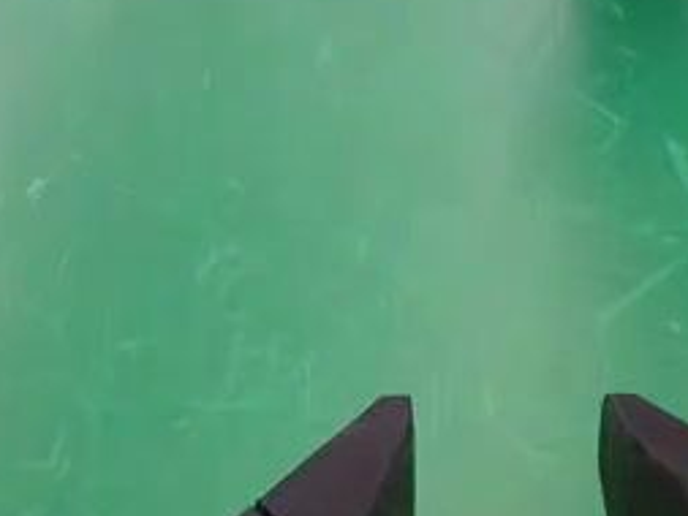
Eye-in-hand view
greater camera distance (the spot at [512, 245], the spot at [501, 4]):
spot at [501, 4]
the spot at [123, 9] depth from viewpoint (centimeters):
39.3
the spot at [507, 17] distance from lens (centimeters):
32.9
viewer distance to the spot at [254, 33] (centimeters):
35.7
